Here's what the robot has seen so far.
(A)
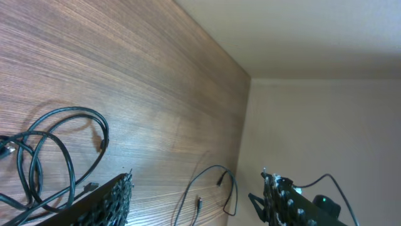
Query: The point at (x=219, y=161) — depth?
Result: Approximately 802 mm.
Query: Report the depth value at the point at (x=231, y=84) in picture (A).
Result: Approximately 828 mm.
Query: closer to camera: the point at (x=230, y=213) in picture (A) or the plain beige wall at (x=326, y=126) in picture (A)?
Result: The plain beige wall at (x=326, y=126) in picture (A).
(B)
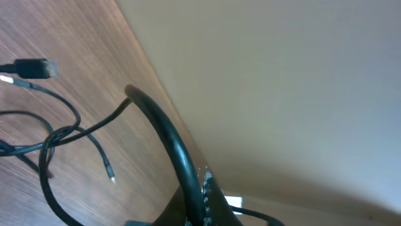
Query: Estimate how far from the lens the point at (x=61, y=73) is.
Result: Approximately 373 mm.
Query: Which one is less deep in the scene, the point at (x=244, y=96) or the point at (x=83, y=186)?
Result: The point at (x=83, y=186).
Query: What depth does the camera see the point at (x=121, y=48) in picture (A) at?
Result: Approximately 414 mm.
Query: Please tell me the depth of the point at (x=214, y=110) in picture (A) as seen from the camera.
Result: Approximately 739 mm.
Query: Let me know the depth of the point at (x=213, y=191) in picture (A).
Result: Approximately 785 mm.
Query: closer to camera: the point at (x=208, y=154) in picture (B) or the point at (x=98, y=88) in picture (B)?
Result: The point at (x=98, y=88) in picture (B).
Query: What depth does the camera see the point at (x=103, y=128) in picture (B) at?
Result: Approximately 452 mm.
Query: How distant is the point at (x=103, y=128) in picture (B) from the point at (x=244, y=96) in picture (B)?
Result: Approximately 367 mm.
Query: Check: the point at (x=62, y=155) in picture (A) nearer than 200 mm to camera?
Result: No.
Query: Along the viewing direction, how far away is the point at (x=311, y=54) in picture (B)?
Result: Approximately 426 mm.
